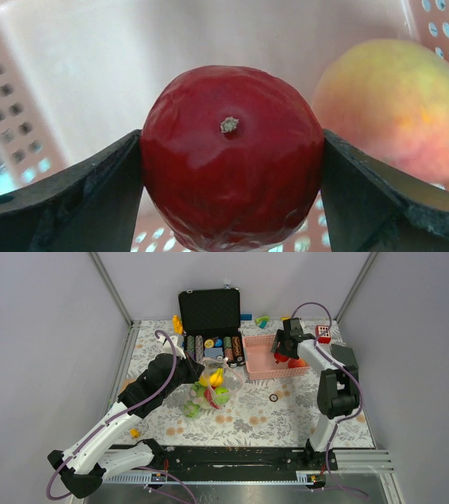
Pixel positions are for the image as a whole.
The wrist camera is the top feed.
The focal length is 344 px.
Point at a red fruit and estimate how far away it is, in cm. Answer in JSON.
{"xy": [232, 153], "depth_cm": 10.6}
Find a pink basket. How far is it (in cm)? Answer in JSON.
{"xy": [130, 18], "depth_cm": 23.6}
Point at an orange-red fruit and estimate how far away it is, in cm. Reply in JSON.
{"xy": [395, 109], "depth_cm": 15.2}
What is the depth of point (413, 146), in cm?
15.7
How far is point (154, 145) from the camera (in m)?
0.116
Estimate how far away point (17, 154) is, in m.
0.233
